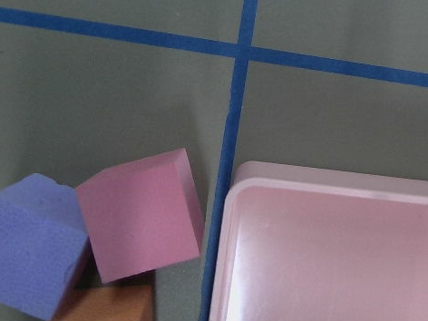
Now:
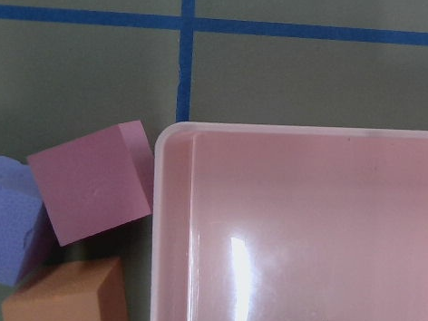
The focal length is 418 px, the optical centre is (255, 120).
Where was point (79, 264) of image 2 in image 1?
[109, 291]
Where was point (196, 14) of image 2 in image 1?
[253, 43]
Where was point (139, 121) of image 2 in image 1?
[184, 150]
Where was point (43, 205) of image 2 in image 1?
[88, 240]
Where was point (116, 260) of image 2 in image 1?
[148, 290]
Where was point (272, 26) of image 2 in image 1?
[330, 62]
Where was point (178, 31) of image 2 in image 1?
[232, 58]
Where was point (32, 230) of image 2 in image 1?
[73, 264]
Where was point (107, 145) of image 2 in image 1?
[161, 183]
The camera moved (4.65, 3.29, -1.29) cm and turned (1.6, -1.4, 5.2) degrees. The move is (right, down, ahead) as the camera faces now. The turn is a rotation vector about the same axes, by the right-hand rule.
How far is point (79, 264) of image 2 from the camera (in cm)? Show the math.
Match in image 1: (109, 291)
Lens distortion: small
With the camera's turn undone = (109, 291) rotated by (-1.6, 1.4, -5.2) degrees = (135, 316)
Disparity in x = 135 - 79 = 56 px
Pixels from centre = 135 - 255 = -120 px
Depth = (focal length * move right - pixels from centre * move ahead) / disparity = (418 * 4.65 - (-120) * (-1.29)) / 56 = (1943.7 - 154.8) / 56 = 1788.9 / 56 = 31.9 cm
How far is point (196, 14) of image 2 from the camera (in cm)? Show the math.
Match in image 1: (253, 43)
Lens distortion: small
With the camera's turn undone = (253, 43) rotated by (-1.6, 1.4, -5.2) degrees = (257, 55)
Disparity in x = 257 - 196 = 61 px
Pixels from centre = 257 - 255 = 2 px
Depth = (focal length * move right - pixels from centre * move ahead) / disparity = (418 * 4.65 - 2 * (-1.29)) / 61 = (1943.7 - (-2.58)) / 61 = 1946.28 / 61 = 31.9 cm
